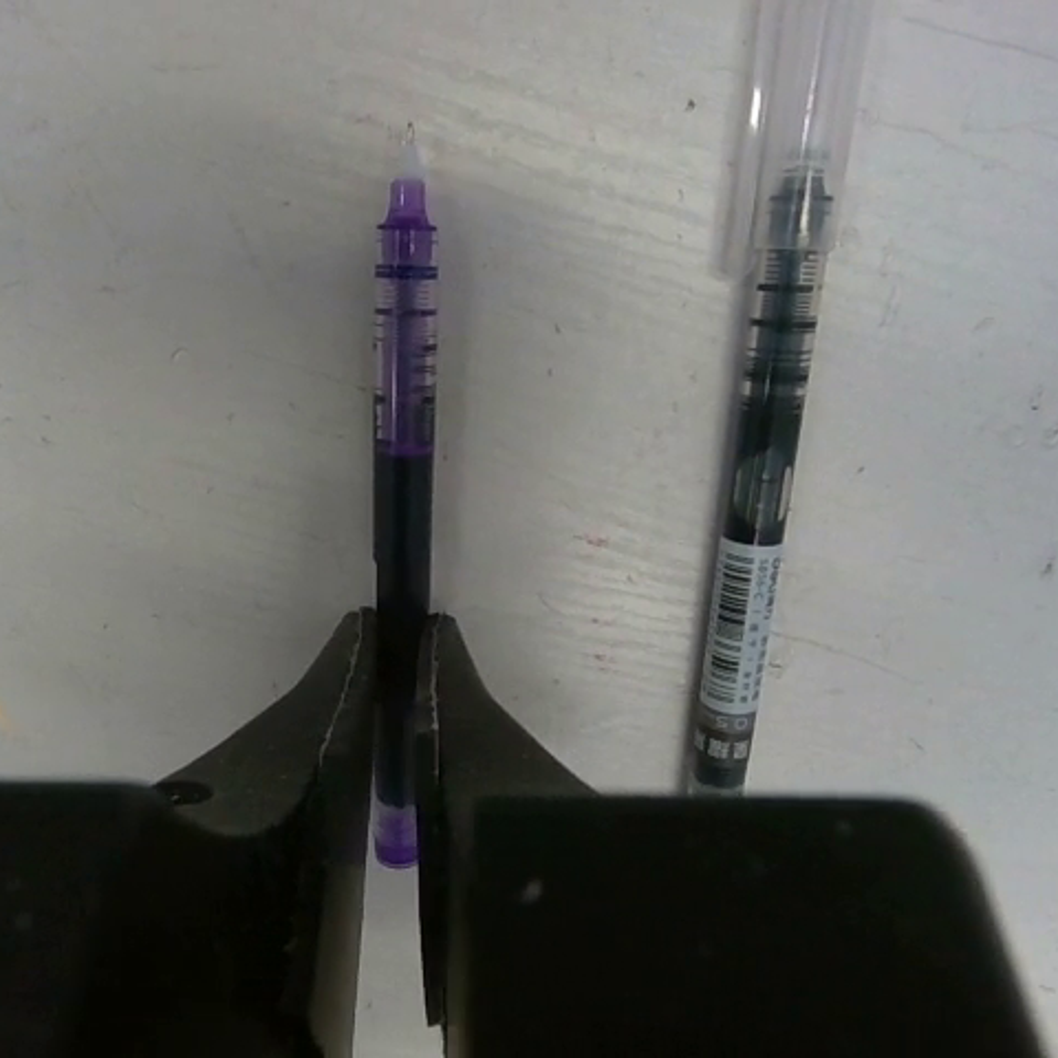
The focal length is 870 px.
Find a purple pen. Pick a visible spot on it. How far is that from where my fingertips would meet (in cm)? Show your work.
Where the fingertips would meet: at (402, 638), depth: about 14.9 cm
Purple pen: at (406, 274), depth: about 12.5 cm
Ahead = object depth - fingertip depth = 12.5 - 14.9 = -2.4 cm
Right of the fingertips: about 0.2 cm
Down from the fingertips: about -5.5 cm
Straight-line distance = sqrt(ahead^2 + right^2 + down^2) = sqrt((-2.4)^2 + 0.2^2 + (-5.5)^2) = 6.0 cm
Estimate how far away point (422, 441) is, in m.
0.13
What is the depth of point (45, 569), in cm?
14.8
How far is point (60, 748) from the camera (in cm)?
15.8
